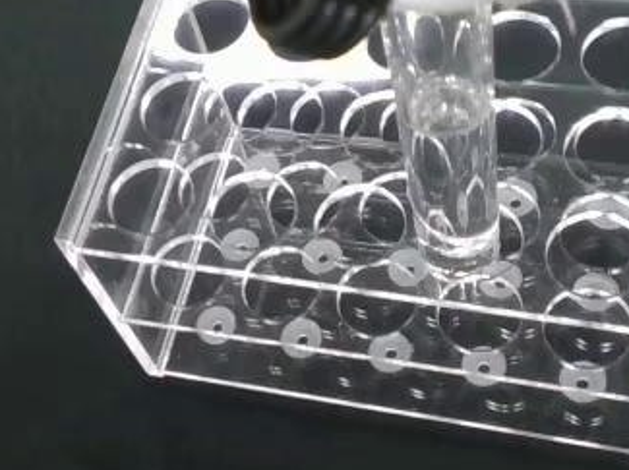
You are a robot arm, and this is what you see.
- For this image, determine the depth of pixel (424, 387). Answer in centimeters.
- Around 30.2 centimeters
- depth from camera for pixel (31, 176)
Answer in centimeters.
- Around 35.7 centimeters
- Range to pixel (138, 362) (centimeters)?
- Around 32.1 centimeters
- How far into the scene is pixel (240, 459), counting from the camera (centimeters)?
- Around 30.2 centimeters
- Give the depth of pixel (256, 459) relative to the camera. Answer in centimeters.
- Around 30.1 centimeters
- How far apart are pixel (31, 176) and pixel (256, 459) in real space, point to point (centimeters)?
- Around 11.8 centimeters
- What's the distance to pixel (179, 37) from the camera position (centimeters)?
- Around 29.0 centimeters
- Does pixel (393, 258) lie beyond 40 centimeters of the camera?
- No
